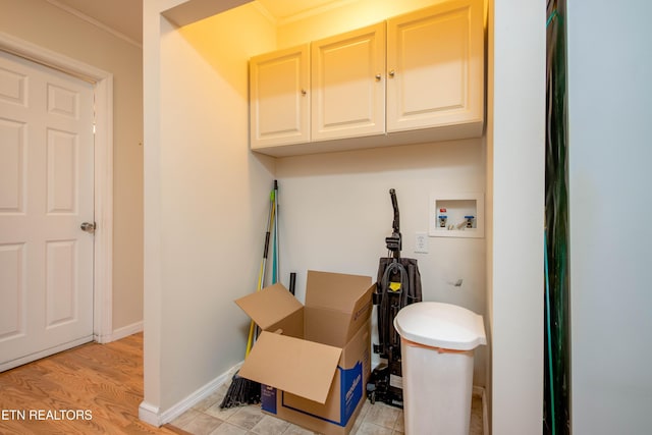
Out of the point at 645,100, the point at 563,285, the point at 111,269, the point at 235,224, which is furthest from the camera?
the point at 111,269

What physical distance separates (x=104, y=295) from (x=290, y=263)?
5.29 feet

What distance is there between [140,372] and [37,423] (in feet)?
1.78

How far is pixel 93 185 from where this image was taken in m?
2.43

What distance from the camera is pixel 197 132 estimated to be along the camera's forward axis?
65.7 inches

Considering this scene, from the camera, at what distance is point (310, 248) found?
222 cm

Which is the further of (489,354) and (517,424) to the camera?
(489,354)

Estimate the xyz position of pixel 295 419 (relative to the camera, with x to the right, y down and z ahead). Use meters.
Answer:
(-0.15, 1.04, 1.50)

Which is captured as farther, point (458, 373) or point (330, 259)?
point (330, 259)

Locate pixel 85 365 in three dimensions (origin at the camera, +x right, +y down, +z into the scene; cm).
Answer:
(-171, 105, 206)

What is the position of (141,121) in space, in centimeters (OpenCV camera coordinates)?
(-170, -88, 268)

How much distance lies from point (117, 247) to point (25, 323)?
0.75 metres

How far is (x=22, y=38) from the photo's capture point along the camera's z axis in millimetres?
1965

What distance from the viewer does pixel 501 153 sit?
976 mm

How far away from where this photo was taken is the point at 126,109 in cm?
256

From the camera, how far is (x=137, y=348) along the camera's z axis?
2338 millimetres

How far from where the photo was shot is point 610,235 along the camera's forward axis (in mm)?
868

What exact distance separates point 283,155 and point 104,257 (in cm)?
174

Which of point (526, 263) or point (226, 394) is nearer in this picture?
point (526, 263)

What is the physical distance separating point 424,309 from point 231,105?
169cm

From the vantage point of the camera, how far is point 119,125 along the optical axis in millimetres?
2512

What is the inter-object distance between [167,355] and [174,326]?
0.14 m

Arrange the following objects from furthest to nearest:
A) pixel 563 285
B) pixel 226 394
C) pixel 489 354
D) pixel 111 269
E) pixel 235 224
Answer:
pixel 111 269 → pixel 235 224 → pixel 226 394 → pixel 489 354 → pixel 563 285
